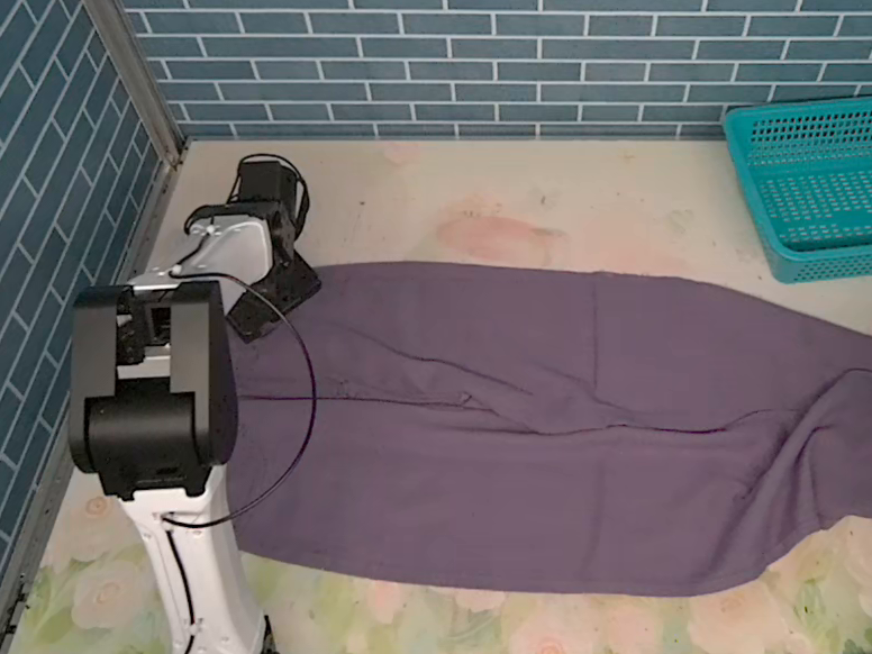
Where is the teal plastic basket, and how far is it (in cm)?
(829, 187), 118.8 cm
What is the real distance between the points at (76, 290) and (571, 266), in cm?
62.3
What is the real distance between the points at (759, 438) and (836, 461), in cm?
8.7
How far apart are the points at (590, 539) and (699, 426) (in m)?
0.178
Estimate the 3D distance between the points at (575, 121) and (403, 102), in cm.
25.8
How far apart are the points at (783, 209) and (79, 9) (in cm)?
96.4
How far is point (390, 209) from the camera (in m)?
1.147
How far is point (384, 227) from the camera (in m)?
1.127
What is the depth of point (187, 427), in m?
0.543
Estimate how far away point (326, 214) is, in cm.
113.9
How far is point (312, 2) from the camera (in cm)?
108.9
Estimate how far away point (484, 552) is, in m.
0.853
